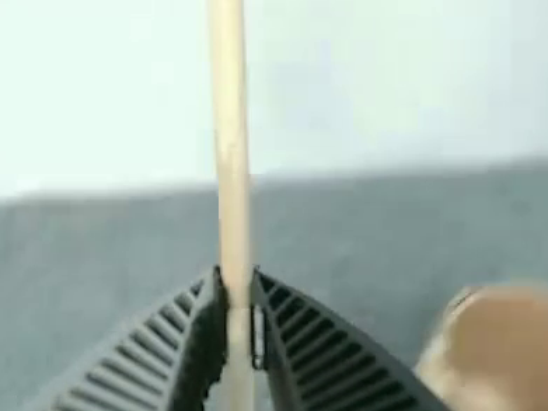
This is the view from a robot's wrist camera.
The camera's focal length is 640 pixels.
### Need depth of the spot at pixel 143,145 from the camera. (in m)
0.511

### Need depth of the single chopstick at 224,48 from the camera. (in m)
0.110

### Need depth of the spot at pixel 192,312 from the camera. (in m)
0.112

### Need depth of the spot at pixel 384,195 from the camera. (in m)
0.499

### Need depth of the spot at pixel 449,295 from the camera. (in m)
0.459

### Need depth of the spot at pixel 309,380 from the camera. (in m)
0.098

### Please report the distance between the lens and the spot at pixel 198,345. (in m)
0.109

